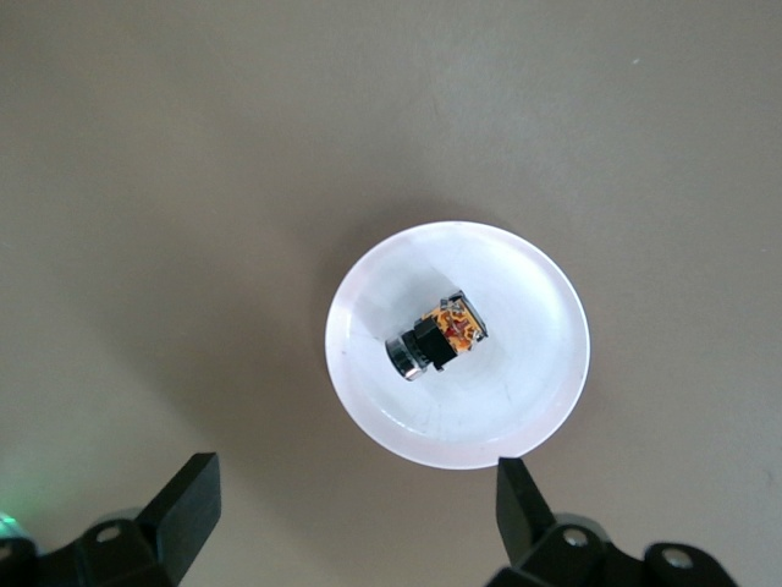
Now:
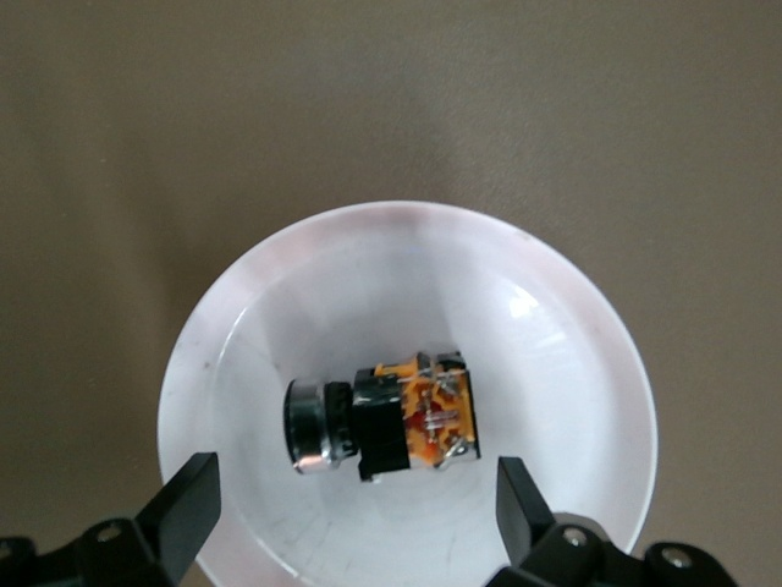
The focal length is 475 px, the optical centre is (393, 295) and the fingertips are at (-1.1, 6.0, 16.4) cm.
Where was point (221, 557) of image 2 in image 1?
[401, 445]
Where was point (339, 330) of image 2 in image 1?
[397, 306]
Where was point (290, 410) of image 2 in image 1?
[391, 354]
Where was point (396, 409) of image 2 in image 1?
[437, 331]
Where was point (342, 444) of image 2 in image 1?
[421, 357]
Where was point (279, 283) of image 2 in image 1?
[358, 297]
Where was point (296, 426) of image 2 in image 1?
[397, 361]
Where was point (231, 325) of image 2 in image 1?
[346, 329]
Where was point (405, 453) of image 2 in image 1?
[451, 349]
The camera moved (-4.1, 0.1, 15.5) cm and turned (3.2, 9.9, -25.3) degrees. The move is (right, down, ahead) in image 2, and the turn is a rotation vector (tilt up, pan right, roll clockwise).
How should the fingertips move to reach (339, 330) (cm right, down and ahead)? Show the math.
In image 1: (397, 306)
Lens distortion: small
With the camera's turn undone = (397, 306) rotated by (-3.2, -9.9, 25.3) degrees = (306, 315)
Disparity in x = 306 - 339 = -33 px
Pixels from centre = 306 - 393 = -87 px
Depth = (focal length * move right - pixels from centre * move ahead) / disparity = (475 * (-4.1) - (-87) * 15.5) / (-33) = (-1947.5 - (-1348.5)) / (-33) = -599 / (-33) = 18.2 cm
Right of the camera = (x - centre x) * depth / focal length = (339 - 393) * 18.2 / 475 = -2.1 cm
Down from the camera = (y - centre y) * depth / focal length = (330 - 295) * 18.2 / 475 = 1.3 cm
From the fingertips = (right, down, depth) - fingertips = (-2.1, 1.3, 18.2) - (-1.1, 6.0, 16.4) = (-1.0, -4.7, 1.8) cm
Between the fingers? no
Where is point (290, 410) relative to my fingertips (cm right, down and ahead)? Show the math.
In image 1: (391, 354)
Lens distortion: small
With the camera's turn undone = (391, 354) rotated by (-3.2, -9.9, 25.3) degrees = (278, 357)
Disparity in y = 357 - 410 = -53 px
Pixels from centre = 357 - 295 = 62 px
Depth = (focal length * move down - pixels from centre * move ahead) / disparity = (475 * 0.1 - 62 * 15.5) / (-53) = (47.5 - 961) / (-53) = -913.5 / (-53) = 17.2 cm
Right of the camera = (x - centre x) * depth / focal length = (290 - 393) * 17.2 / 475 = -3.7 cm
Down from the camera = (y - centre y) * depth / focal length = (410 - 295) * 17.2 / 475 = 4.2 cm
From the fingertips = (right, down, depth) - fingertips = (-3.7, 4.2, 17.2) - (-1.1, 6.0, 16.4) = (-2.6, -1.8, 0.8) cm
Between the fingers? maybe
